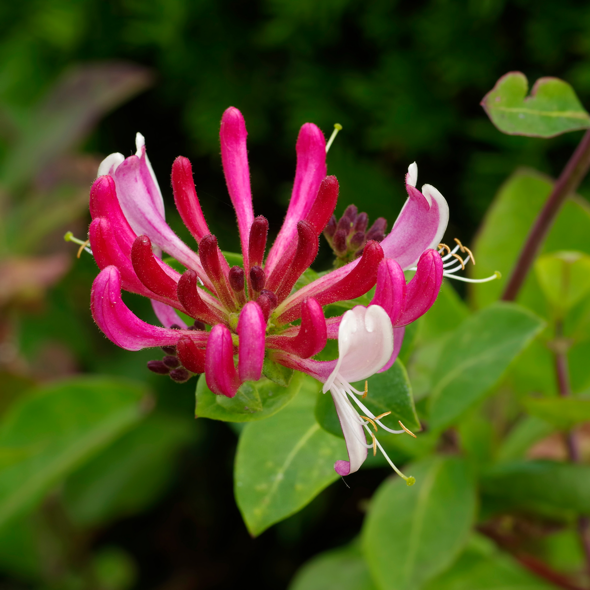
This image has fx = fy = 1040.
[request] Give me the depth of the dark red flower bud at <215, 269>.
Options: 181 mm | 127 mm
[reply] 181 mm
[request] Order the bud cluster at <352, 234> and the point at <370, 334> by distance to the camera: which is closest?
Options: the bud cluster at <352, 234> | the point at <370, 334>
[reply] the point at <370, 334>
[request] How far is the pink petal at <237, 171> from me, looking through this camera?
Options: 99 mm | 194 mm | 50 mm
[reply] 194 mm
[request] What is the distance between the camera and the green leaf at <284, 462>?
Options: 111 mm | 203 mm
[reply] 203 mm
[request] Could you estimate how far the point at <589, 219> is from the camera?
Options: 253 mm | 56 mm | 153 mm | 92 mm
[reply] 253 mm
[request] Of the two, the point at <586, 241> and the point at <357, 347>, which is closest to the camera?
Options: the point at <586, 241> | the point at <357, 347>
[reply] the point at <357, 347>
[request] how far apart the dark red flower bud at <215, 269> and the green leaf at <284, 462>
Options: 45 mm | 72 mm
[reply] 45 mm
